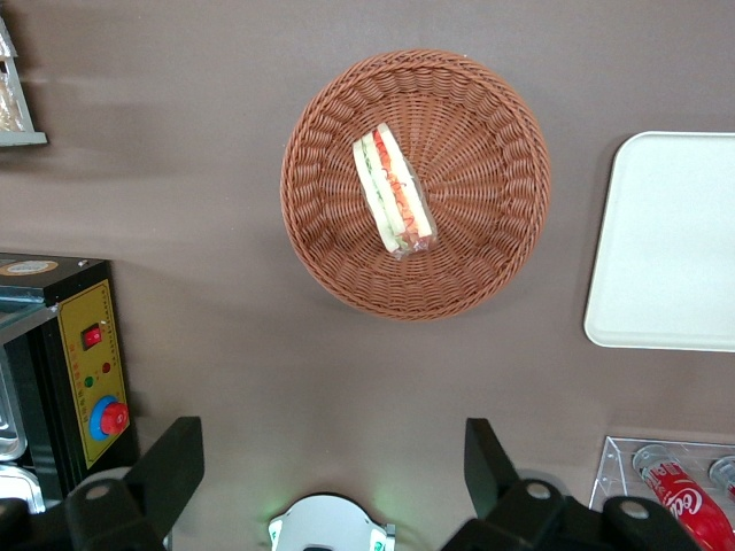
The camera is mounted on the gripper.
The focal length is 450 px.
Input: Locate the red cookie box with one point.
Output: No red cookie box visible
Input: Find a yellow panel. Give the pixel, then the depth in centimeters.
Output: (86, 367), 56.2 centimeters
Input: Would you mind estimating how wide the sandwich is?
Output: 5.4 centimeters
